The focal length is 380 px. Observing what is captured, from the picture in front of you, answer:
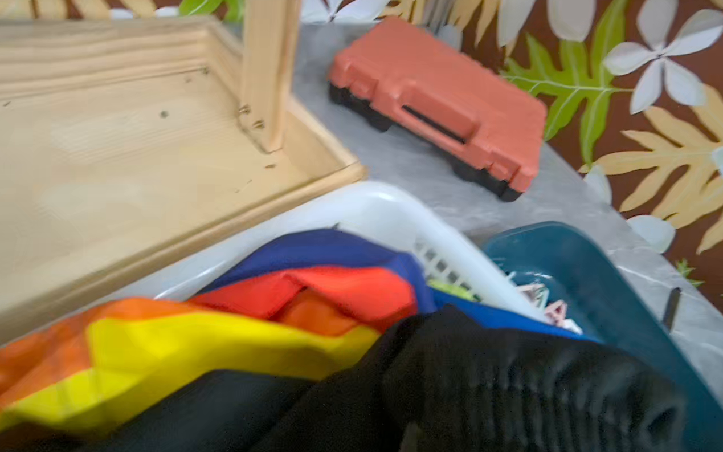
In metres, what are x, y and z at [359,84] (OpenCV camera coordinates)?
(0.002, -0.152, 0.449)

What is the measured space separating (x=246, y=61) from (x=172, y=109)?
0.302 ft

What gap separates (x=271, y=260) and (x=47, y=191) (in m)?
0.227

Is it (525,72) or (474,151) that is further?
(525,72)

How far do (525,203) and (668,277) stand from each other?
22.5 cm

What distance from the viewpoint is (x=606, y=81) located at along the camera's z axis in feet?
1.748

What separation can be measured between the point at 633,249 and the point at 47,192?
61.6 cm

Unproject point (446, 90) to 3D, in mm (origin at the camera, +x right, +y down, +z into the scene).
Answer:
(109, -157, 465)

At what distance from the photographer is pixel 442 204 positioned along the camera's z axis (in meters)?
0.425

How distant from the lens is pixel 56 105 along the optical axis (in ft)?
1.205

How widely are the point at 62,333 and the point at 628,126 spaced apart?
65.6 centimetres

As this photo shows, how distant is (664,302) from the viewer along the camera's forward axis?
1.389 ft

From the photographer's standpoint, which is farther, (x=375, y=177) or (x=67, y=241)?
(x=375, y=177)

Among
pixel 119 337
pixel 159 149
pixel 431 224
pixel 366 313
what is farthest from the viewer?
pixel 159 149

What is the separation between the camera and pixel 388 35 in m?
0.511

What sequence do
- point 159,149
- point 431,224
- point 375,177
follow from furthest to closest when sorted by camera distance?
point 375,177 > point 159,149 > point 431,224

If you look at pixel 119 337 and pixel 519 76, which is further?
pixel 519 76

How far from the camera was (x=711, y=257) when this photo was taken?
0.477 metres

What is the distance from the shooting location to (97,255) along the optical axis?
11.71 inches

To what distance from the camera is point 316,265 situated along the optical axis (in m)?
0.179

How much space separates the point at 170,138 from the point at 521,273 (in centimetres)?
35.3

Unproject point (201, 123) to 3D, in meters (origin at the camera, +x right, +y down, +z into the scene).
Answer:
(-0.145, -0.091, 0.399)

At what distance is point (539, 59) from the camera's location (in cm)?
61.3
